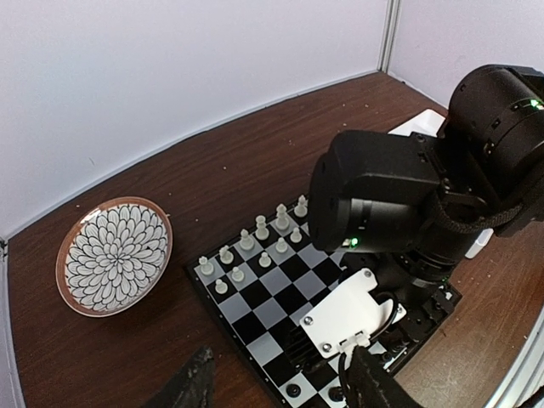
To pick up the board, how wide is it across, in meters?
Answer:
0.030 metres
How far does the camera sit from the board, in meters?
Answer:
0.335 metres
